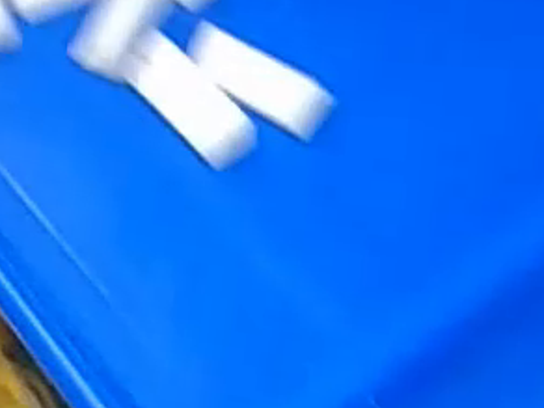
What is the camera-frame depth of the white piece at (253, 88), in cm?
42.1
